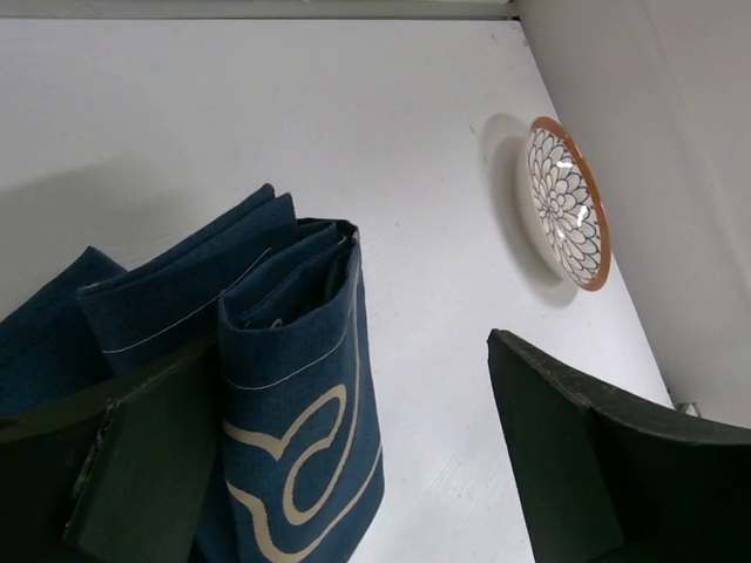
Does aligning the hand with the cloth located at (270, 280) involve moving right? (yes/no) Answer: no
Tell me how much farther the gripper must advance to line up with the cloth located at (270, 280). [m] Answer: 0.014 meters
